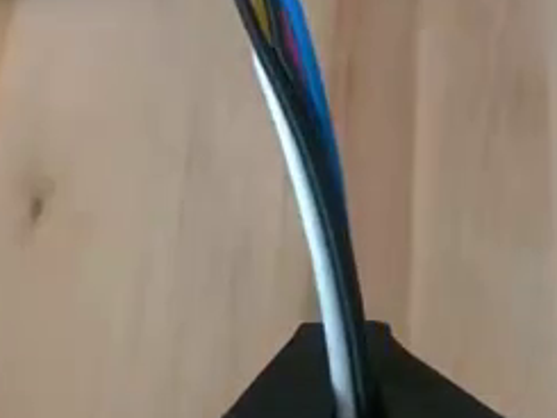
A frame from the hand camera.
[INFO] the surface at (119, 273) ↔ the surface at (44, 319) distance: 24mm
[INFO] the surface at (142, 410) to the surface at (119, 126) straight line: 82mm
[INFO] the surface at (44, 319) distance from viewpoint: 199mm
